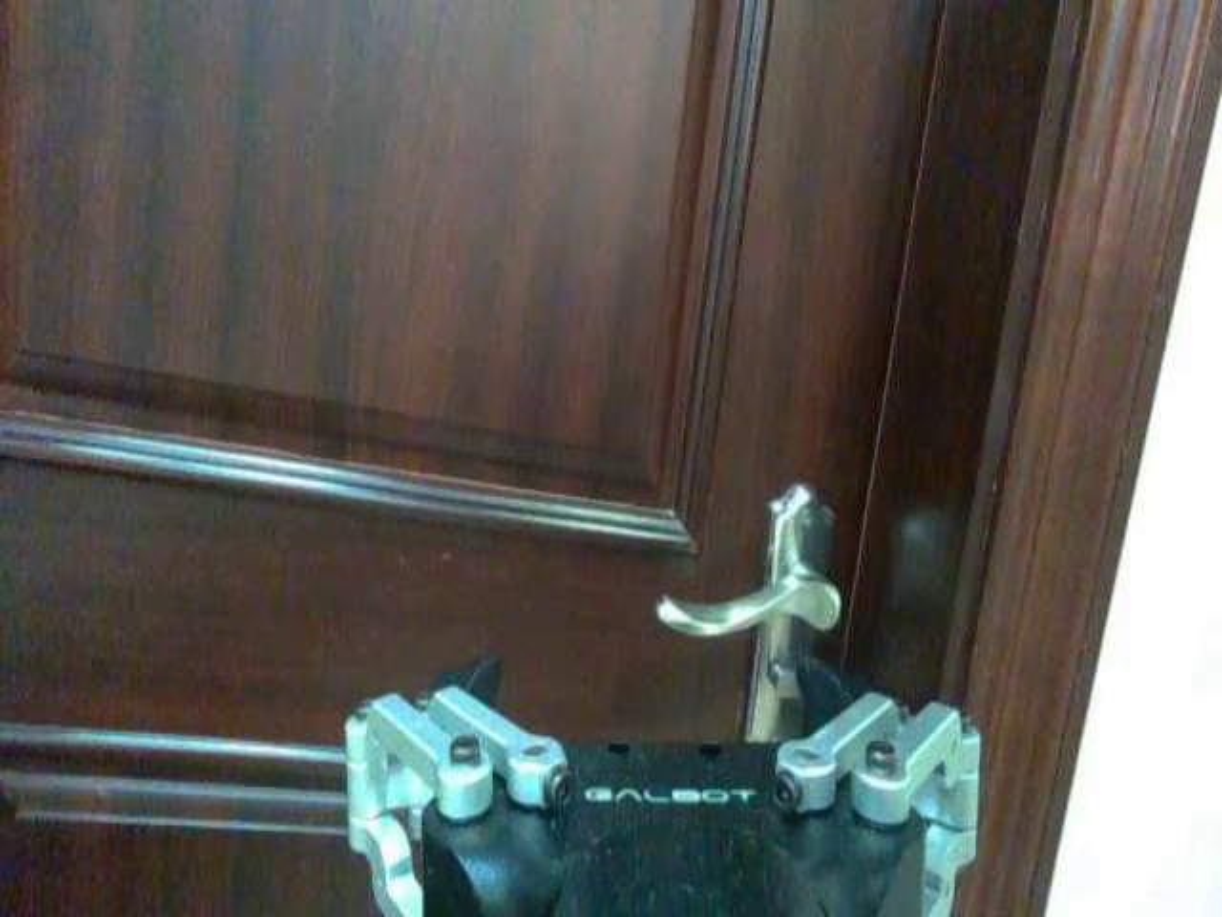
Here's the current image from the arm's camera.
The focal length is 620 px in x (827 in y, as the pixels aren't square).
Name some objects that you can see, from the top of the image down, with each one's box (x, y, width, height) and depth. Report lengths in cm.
- brown wooden door: [0, 0, 941, 913]; 36.6 cm
- silver door handle: [657, 573, 183, 63]; 37.7 cm

